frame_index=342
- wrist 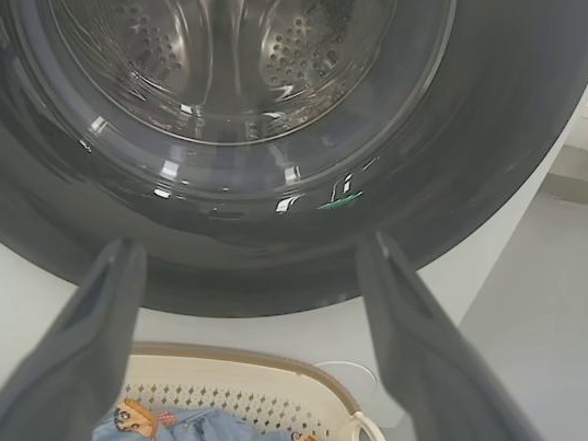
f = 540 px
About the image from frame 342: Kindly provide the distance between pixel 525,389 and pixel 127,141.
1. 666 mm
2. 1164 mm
1.
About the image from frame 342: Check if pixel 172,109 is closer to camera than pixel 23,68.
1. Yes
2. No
2.
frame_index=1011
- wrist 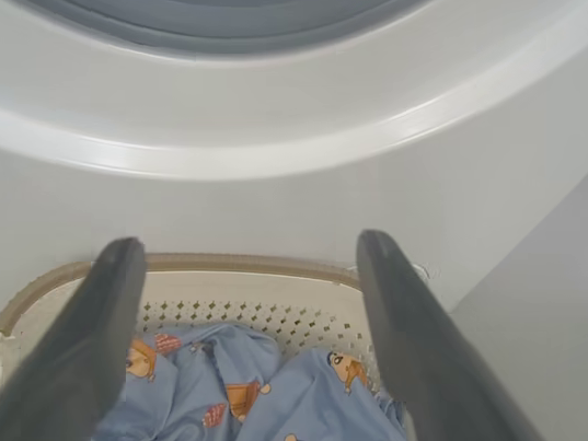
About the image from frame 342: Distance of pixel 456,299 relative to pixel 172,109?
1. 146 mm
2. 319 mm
2.
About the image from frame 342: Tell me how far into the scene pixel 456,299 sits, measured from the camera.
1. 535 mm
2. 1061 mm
1.
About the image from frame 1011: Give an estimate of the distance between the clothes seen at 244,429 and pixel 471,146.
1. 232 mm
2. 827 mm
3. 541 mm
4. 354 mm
1.
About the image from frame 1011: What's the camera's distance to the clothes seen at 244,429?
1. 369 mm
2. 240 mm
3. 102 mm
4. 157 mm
1.
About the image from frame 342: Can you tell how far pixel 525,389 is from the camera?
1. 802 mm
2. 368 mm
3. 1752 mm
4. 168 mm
1.
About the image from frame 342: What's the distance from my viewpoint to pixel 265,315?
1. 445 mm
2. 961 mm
1.
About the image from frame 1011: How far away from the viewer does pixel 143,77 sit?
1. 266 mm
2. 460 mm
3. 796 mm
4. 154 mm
1.
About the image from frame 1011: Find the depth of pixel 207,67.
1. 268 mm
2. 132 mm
1.
